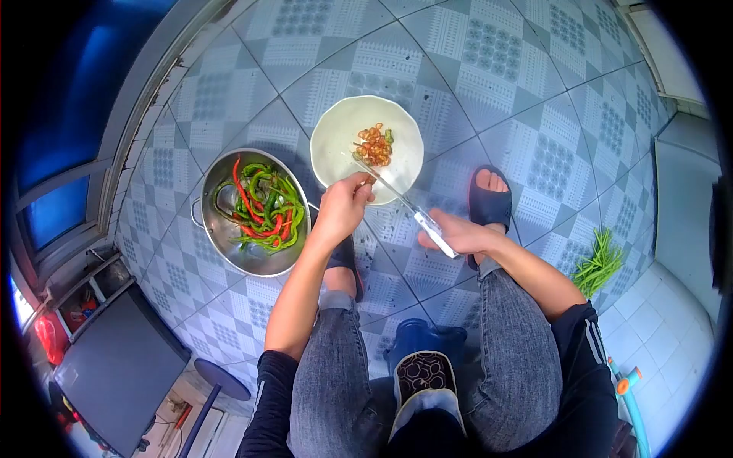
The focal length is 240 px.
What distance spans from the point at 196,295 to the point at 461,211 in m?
0.940

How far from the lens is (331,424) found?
18.9cm

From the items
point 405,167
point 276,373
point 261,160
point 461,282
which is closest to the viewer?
point 276,373

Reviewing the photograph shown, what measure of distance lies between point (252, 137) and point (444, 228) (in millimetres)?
463

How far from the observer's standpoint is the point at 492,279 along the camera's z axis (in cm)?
36.0

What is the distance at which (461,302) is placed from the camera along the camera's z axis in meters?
0.586

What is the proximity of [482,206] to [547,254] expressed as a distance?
29.9 centimetres

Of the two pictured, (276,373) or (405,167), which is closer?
(276,373)

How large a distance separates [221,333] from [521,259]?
1036 mm

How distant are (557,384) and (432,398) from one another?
22.3 centimetres

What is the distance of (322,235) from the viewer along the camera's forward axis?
0.315 metres

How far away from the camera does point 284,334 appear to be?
1.033ft

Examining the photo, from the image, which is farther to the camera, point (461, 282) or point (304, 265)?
point (461, 282)

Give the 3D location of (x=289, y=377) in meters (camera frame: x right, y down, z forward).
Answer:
(-0.117, 0.203, 0.278)

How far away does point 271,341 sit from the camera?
0.320 m

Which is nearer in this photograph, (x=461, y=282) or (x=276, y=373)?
(x=276, y=373)

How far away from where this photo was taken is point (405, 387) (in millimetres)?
357

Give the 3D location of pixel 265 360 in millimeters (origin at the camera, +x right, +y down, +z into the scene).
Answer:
(-162, 192, 300)

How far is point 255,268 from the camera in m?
0.534

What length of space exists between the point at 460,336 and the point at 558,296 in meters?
0.401

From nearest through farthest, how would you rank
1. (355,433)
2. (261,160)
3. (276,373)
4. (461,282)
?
(355,433), (276,373), (261,160), (461,282)

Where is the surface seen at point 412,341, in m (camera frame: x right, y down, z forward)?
(0.117, 0.291, 0.598)

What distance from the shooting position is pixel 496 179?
0.426 metres
